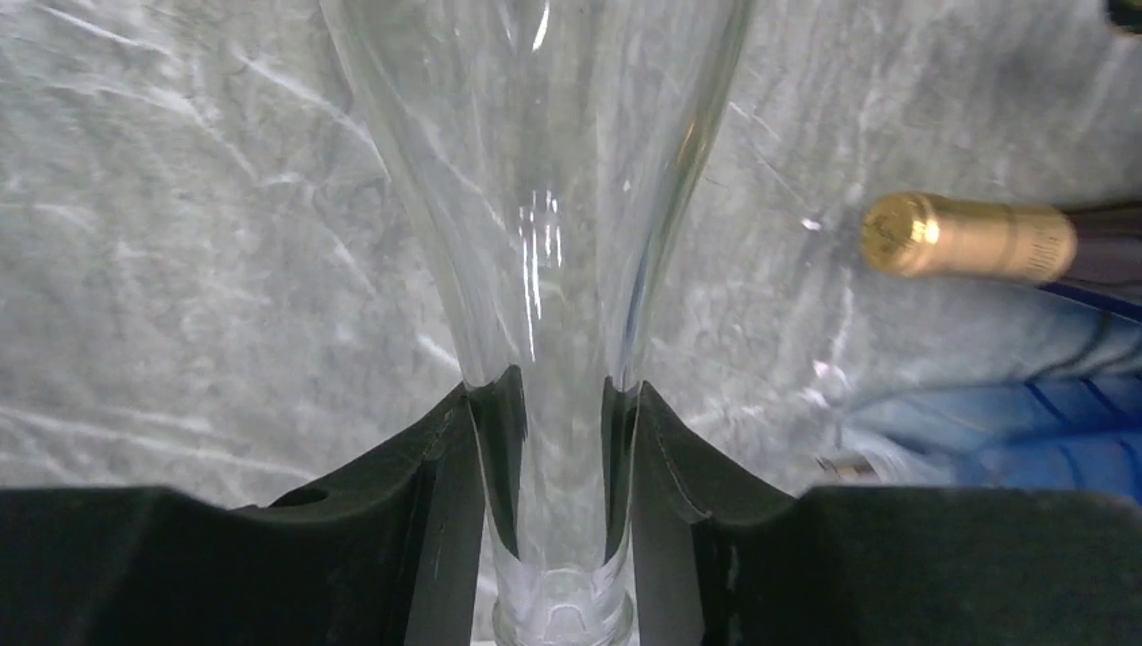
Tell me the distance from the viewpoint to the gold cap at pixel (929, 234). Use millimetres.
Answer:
Its depth is about 187 millimetres.
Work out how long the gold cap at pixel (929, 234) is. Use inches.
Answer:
Around 2.8 inches long.
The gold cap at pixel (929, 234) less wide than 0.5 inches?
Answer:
no
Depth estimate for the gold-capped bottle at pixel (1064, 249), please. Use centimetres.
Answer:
About 19.7 centimetres from the camera.
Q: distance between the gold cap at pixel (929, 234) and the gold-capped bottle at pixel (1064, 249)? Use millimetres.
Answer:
Approximately 53 millimetres.
